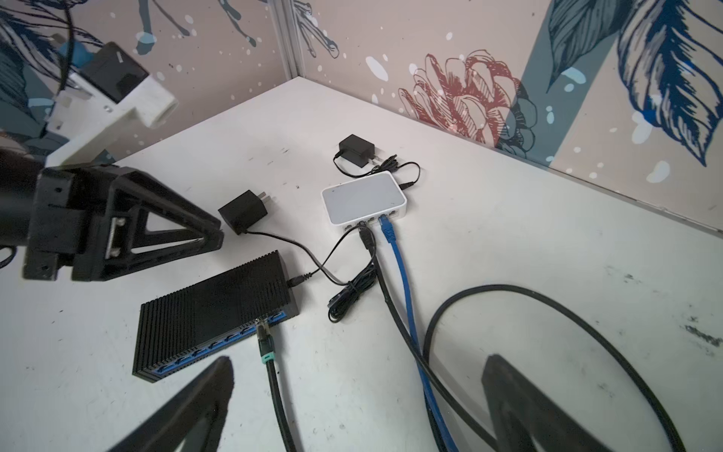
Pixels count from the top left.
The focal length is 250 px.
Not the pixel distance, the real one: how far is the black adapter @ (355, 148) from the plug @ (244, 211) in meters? ~0.184 m
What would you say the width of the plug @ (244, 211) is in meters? Best guess: 0.040 m.
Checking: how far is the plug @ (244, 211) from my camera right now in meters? 0.330 m, roughly.
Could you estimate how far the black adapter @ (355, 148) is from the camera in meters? Its depth is about 0.399 m.
